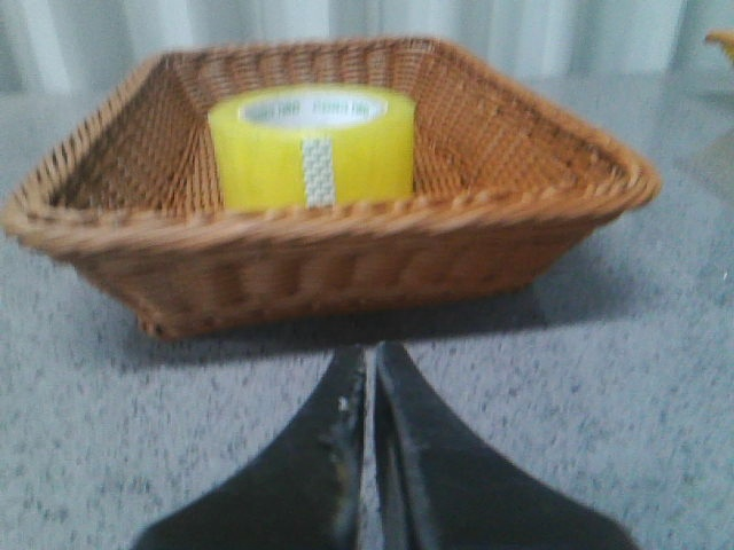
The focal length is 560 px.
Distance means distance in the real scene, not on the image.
(1) Can you estimate how far point (54, 449) is from point (439, 324)?
Solution: The distance of point (439, 324) from point (54, 449) is about 14.4 centimeters.
(2) Find the depth of point (185, 292).
Solution: Along the camera's viewing axis, point (185, 292) is 20.5 centimeters out.
(3) Work out how far point (5, 324) is from the camera's viewpoint.
Solution: From the lens, point (5, 324) is about 23.5 centimeters away.
(4) Distance between point (476, 126) and point (5, 324) please
Solution: Point (476, 126) and point (5, 324) sit about 26.3 centimeters from each other.
(5) Checking: how far is point (73, 340) from my camera right now?
Solution: The image puts point (73, 340) at a depth of 22.7 centimeters.
(6) Kindly provide the distance between point (73, 340) and point (272, 52).
Solution: Taking depth into account, point (73, 340) and point (272, 52) are 30.1 centimeters apart.
(7) What's the distance from my viewpoint to point (439, 324)?
Solution: In camera coordinates, point (439, 324) has a depth of 23.5 centimeters.
